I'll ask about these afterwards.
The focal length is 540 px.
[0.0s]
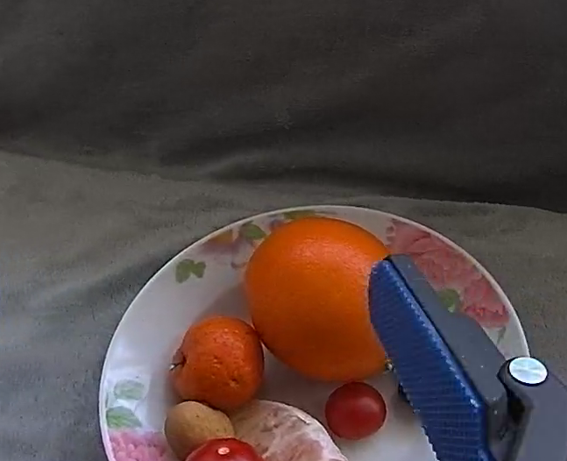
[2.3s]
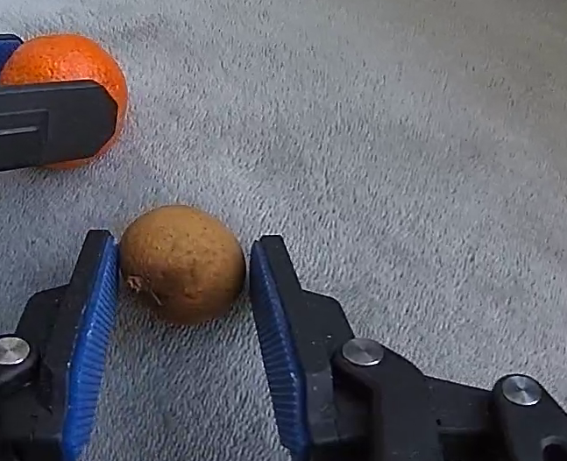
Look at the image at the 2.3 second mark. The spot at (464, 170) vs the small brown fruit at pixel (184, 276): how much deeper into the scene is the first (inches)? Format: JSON {"answer_in": 1.4}
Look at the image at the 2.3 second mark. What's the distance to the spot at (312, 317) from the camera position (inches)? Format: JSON {"answer_in": 3.9}
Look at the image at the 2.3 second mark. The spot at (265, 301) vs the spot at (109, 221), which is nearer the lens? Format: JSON {"answer": "spot at (265, 301)"}
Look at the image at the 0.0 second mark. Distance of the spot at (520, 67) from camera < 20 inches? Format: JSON {"answer": true}
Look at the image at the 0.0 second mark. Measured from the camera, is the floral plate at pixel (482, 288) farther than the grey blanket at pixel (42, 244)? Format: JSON {"answer": false}
